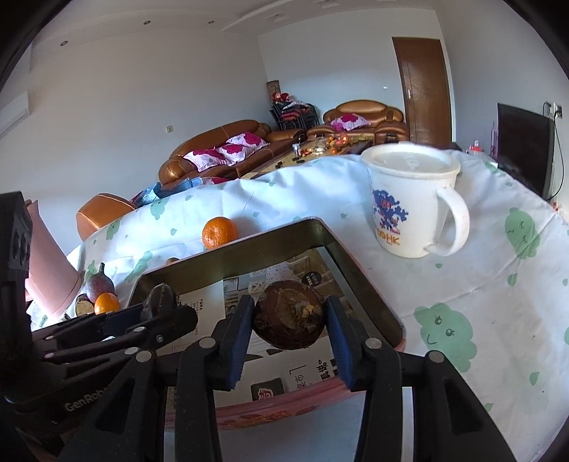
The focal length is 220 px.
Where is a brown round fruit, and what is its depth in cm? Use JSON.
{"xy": [289, 315], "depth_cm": 10.2}
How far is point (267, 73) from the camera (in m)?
3.513
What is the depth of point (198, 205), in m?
0.310
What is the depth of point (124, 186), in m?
1.961
